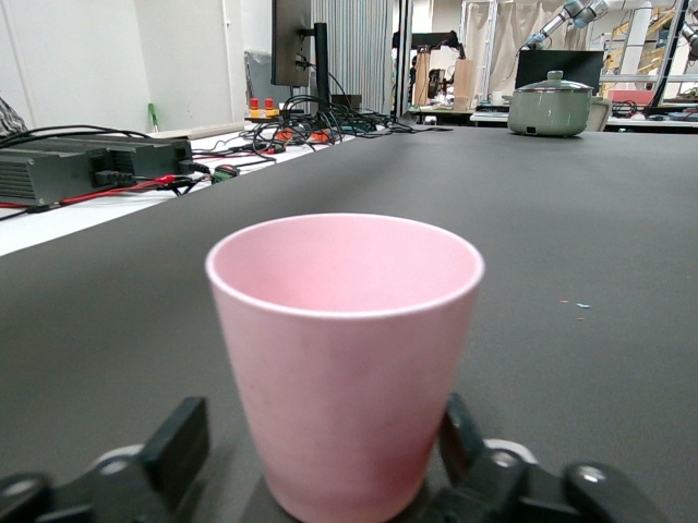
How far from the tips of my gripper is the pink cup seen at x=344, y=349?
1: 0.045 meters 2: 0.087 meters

2: 0.087 meters

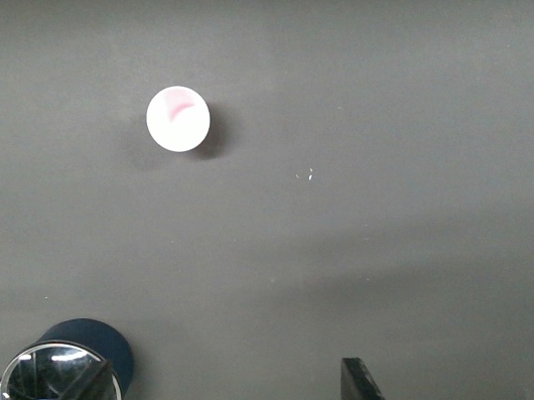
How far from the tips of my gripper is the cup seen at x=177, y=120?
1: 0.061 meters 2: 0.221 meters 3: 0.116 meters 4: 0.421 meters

4: 0.421 meters

